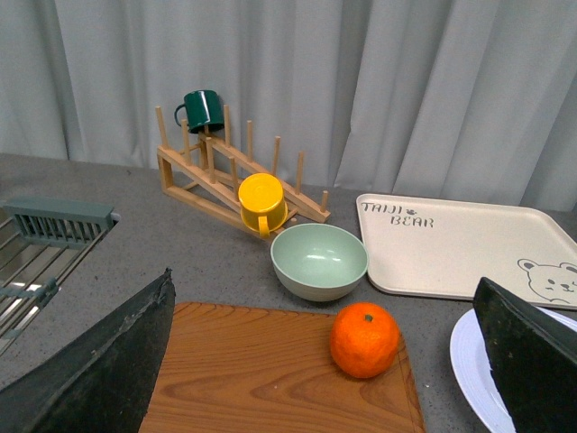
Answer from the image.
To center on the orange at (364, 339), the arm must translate right.
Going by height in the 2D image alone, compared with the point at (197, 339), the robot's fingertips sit higher.
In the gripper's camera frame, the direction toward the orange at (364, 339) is down.
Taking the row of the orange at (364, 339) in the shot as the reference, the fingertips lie above it.
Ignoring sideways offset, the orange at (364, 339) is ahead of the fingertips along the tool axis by 0.17 metres.
